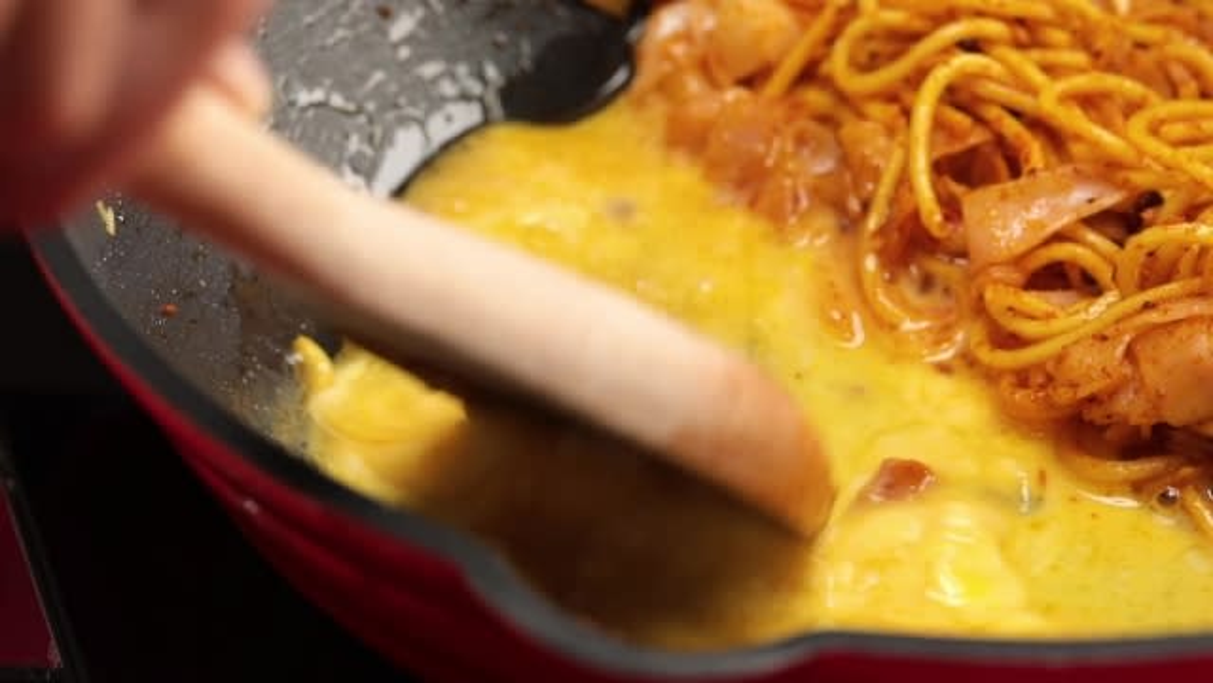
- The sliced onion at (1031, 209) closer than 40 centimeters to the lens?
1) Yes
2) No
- 2
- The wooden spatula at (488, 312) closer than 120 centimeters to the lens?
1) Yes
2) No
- 1
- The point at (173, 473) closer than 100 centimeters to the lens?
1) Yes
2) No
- 1
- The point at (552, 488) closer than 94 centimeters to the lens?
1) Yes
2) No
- 1
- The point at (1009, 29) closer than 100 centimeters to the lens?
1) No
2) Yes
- 2
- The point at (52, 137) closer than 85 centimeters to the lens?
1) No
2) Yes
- 2
